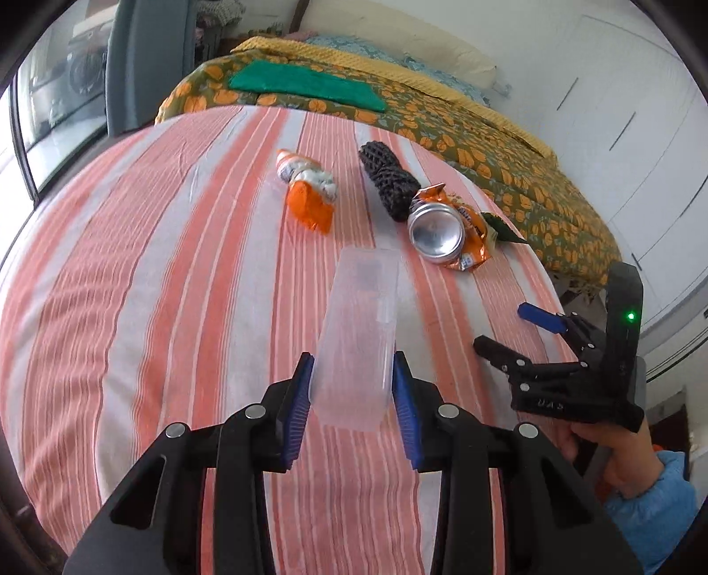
pixel [338, 512] camera depth	11.3 centimetres
pixel [238, 247] camera depth	19.1 centimetres
pixel [419, 335] camera depth	19.9 centimetres
